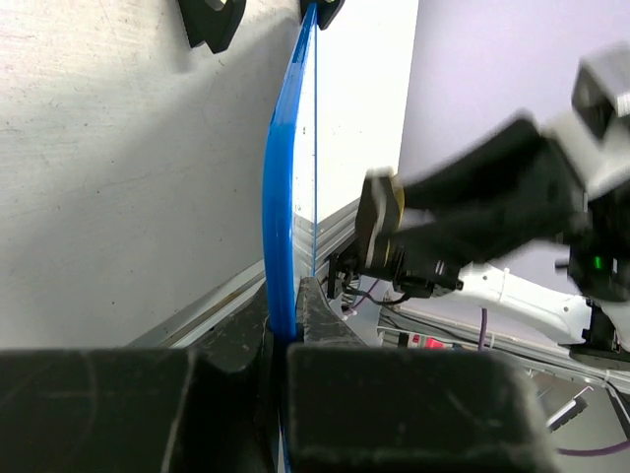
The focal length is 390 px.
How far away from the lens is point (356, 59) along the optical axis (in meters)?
0.45

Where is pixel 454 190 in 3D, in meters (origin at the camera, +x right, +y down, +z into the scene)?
(0.108, -0.036, 0.283)

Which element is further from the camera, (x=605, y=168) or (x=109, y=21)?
(x=605, y=168)

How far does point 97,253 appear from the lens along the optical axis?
0.19 metres

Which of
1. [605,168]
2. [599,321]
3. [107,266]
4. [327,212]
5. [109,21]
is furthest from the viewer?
[599,321]

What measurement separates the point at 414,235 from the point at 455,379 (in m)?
0.24

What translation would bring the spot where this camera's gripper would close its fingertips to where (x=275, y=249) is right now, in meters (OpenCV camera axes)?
(-0.001, -0.015, -0.073)

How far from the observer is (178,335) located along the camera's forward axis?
26.3 cm

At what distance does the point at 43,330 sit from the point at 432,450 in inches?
7.63

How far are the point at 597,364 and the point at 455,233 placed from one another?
421 millimetres

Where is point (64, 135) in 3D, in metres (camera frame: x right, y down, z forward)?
(-0.103, -0.044, 0.163)

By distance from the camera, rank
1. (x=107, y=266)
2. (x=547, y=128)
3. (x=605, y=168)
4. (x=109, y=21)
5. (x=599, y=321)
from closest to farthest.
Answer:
(x=109, y=21) → (x=107, y=266) → (x=605, y=168) → (x=547, y=128) → (x=599, y=321)

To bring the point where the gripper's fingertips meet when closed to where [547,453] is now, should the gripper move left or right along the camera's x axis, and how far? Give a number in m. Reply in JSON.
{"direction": "right", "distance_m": 0.024}

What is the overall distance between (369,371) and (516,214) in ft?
0.82

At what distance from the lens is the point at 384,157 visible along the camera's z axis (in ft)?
2.12

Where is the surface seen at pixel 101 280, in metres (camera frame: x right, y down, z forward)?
(-0.105, 0.020, 0.195)

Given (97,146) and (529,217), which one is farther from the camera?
(529,217)

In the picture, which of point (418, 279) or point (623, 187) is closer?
point (623, 187)

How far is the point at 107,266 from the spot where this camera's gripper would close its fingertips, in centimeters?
10.8

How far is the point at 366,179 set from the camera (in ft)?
0.84

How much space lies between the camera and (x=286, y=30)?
30.2 cm

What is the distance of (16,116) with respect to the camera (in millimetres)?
145

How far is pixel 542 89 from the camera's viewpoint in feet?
2.18

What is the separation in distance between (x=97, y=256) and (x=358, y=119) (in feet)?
1.27

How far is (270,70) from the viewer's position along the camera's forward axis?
292 millimetres

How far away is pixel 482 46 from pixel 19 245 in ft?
2.50

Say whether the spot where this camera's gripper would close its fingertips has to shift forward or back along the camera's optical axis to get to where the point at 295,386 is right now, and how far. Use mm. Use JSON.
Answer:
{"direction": "back", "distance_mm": 113}
